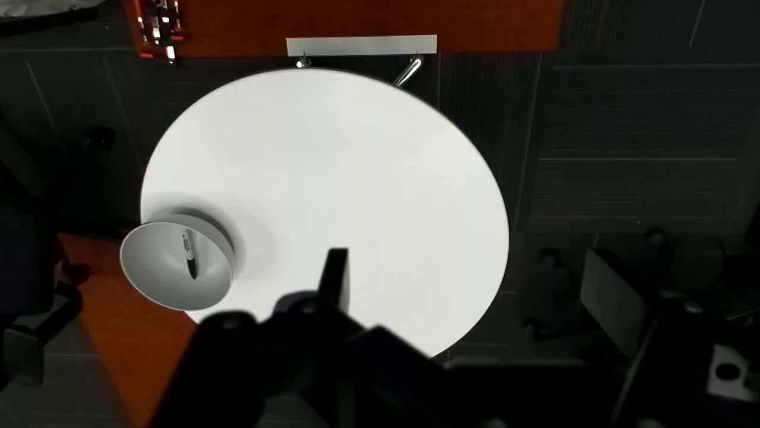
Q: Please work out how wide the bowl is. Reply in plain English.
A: Approximately 186 millimeters.
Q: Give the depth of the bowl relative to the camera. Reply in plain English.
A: I'd estimate 742 millimeters.
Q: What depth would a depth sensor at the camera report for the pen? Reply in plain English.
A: Close to 735 millimeters.
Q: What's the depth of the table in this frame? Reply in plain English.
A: Approximately 654 millimeters.
